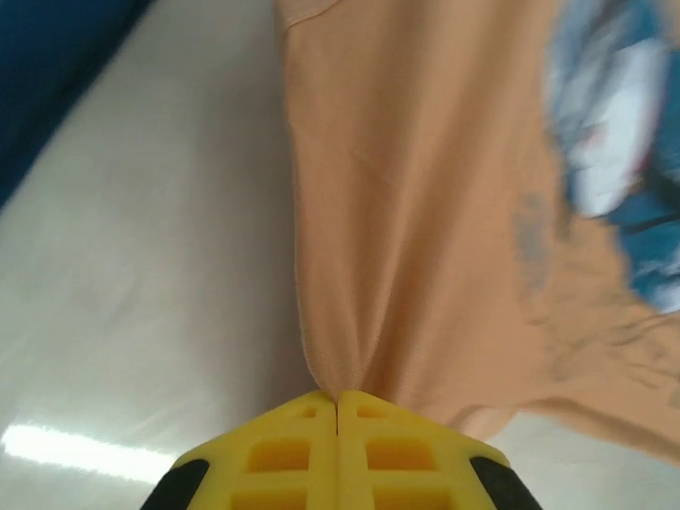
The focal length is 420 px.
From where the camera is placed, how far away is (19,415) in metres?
0.16

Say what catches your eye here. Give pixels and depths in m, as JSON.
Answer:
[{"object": "tan cloth", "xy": [424, 213], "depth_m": 0.207}]

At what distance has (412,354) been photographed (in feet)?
0.69

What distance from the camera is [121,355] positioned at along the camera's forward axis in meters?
0.17

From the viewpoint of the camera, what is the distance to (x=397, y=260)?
204 millimetres

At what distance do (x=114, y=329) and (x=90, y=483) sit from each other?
2.61 inches

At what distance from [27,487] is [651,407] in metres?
0.36

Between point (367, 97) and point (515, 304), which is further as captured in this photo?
point (515, 304)

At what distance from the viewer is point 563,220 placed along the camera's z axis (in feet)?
0.79

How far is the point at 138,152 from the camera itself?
16.2 cm

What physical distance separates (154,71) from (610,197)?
25.3 cm

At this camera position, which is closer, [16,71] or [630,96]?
[16,71]

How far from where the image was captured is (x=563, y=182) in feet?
0.78

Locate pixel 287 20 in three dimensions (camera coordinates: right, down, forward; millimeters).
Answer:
(-20, -102, 178)

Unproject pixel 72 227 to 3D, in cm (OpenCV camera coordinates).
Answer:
(-9.8, -1.1, 15.5)

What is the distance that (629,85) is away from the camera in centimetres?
23.4

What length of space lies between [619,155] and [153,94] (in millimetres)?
251
